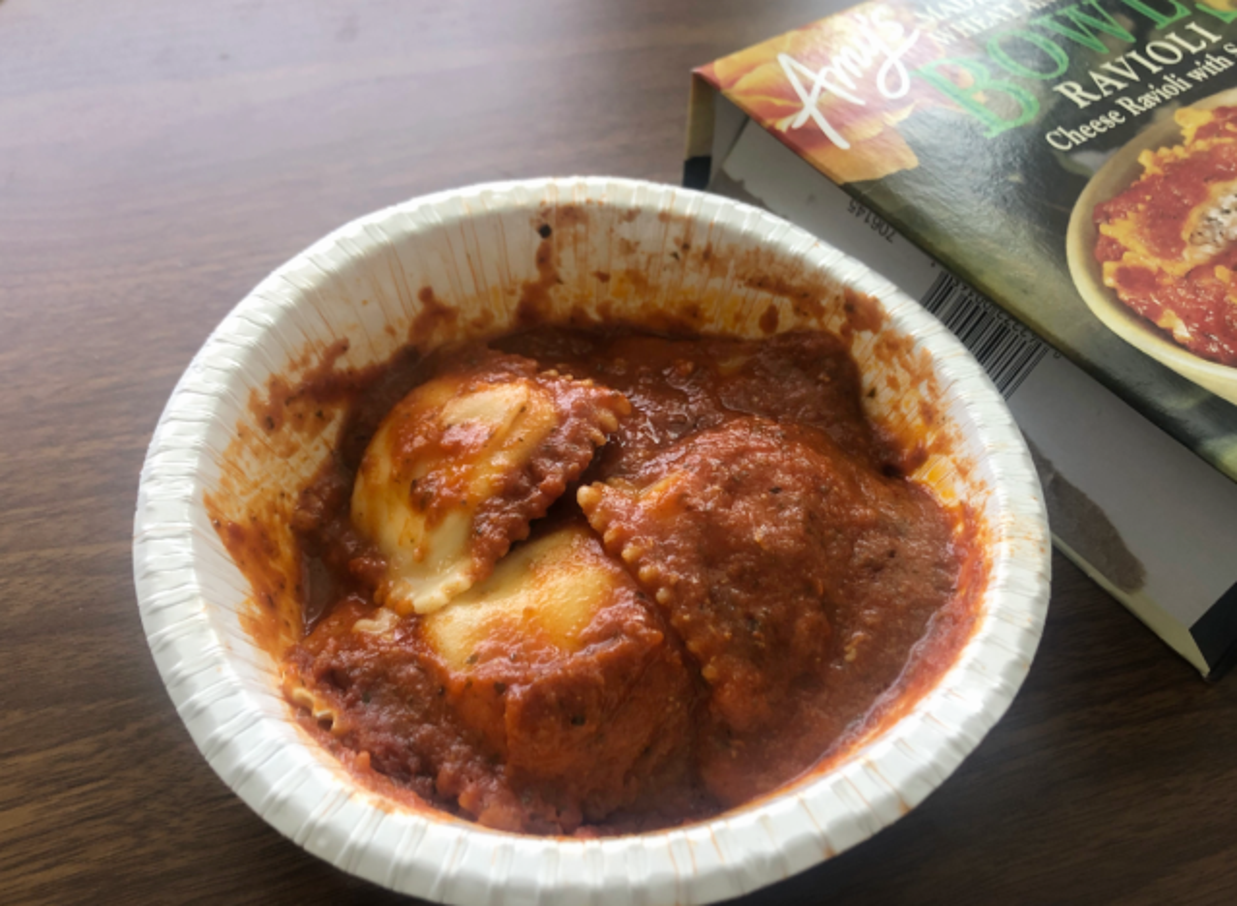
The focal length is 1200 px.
Measured from the camera, the cheese ravioli located at (473, 469) is 21.3cm away.
Of the two, the barcode on box located at (986, 332) and the surface at (198, 457), the farther is the barcode on box located at (986, 332).
The range from the camera to the surface at (1092, 291) is 22.1cm.
The surface at (856, 678) has a depth from the camera of 20.1cm.
The segment joining the cheese ravioli located at (473, 469) and the surface at (1092, 291) has a length of 11.8cm.
The actual distance between the barcode on box located at (986, 332) and the surface at (198, 457) is close to 14.9cm.
The direct distance between the surface at (856, 678) and the surface at (630, 318) works out to 9.1cm.
